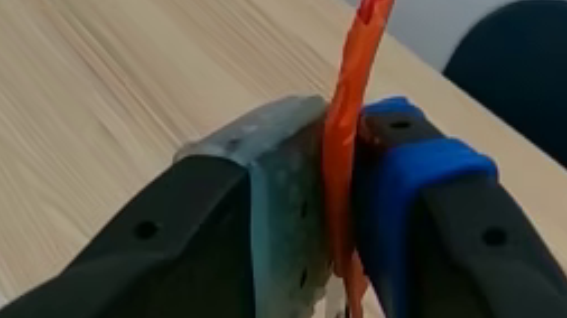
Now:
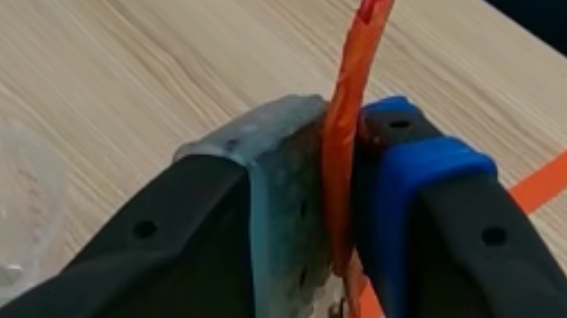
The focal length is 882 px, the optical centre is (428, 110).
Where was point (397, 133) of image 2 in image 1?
on the gripper
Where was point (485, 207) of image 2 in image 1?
on the gripper
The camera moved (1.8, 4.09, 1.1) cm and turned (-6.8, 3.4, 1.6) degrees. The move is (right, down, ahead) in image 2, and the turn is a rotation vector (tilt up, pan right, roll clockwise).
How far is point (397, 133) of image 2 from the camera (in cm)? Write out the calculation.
In image 1: it moves with the camera, so can't triangulate
Estimated depth: about 10.9 cm
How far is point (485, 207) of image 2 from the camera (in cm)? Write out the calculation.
In image 1: it moves with the camera, so can't triangulate
Estimated depth: about 9.3 cm
